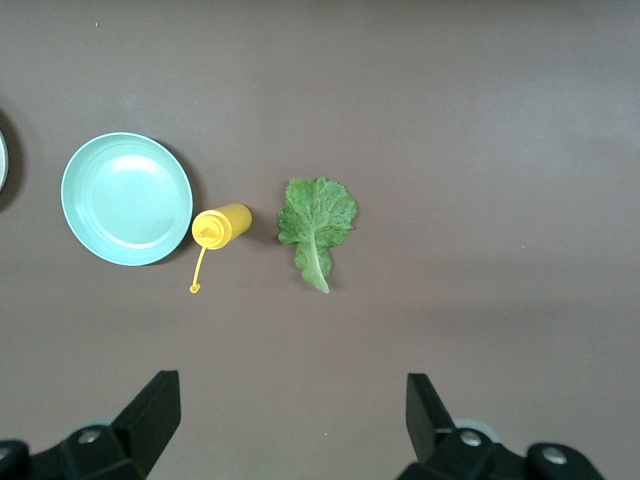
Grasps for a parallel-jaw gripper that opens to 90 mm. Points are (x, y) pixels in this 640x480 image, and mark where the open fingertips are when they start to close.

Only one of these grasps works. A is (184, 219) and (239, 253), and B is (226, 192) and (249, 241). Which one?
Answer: A

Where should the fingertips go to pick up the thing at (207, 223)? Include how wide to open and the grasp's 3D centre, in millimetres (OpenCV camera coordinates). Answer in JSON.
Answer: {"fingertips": [[204, 203], [230, 251]], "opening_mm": 67, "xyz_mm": [-129, -17, 478]}

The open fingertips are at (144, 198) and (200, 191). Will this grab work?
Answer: Yes

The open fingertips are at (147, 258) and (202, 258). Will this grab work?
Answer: No

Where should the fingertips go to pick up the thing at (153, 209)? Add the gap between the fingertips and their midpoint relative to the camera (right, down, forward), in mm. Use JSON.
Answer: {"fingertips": [[141, 206], [192, 235]], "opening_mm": 90, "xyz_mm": [-240, -32, 599]}

